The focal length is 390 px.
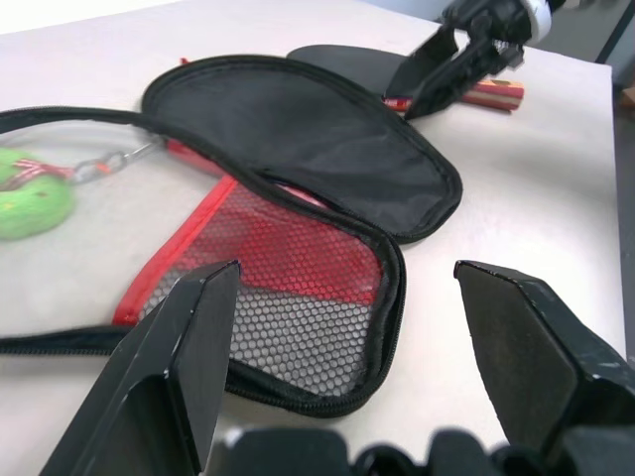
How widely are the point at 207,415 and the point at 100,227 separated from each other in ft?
0.602

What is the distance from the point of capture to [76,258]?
0.203 m

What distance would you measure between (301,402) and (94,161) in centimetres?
21.6

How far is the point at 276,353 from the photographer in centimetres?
15.8

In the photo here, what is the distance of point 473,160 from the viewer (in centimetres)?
33.8

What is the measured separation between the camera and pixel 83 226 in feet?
0.715

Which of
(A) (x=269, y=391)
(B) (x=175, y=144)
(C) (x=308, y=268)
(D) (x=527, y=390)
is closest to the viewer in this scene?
(D) (x=527, y=390)

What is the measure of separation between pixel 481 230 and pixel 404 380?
0.142 metres

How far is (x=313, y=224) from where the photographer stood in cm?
22.8

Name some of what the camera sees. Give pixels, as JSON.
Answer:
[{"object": "mesh pocket", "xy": [297, 326]}, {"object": "table tennis paddle", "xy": [341, 59]}]

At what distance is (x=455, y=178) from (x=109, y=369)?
0.921 ft

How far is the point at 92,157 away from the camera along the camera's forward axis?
263mm

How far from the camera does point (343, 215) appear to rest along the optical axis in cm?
23.4

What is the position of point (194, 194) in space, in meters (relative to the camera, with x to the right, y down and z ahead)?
(-0.078, -0.028, 0.248)

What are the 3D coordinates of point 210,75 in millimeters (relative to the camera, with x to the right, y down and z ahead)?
(-102, -156, 370)

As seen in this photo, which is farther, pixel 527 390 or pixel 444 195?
pixel 444 195

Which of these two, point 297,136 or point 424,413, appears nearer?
point 424,413

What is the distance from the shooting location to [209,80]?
1.198ft
